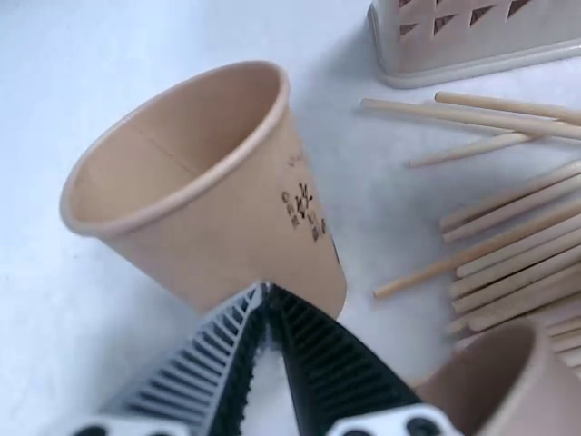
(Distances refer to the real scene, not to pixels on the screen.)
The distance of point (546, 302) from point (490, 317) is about 1.9 cm.
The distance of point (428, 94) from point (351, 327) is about 10.5 cm.
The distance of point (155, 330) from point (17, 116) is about 15.8 cm.
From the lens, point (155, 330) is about 17.2 cm away.
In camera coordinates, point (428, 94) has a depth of 18.1 cm.
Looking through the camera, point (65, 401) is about 16.9 cm away.
